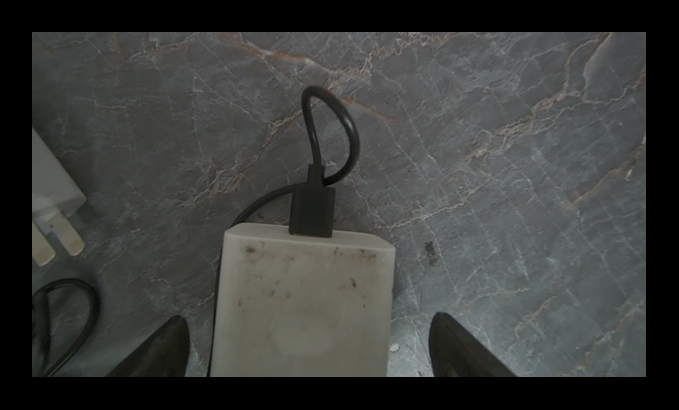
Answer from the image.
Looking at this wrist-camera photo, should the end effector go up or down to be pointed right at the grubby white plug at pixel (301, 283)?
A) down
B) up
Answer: B
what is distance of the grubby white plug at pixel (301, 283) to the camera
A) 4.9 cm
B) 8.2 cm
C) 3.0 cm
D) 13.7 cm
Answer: B
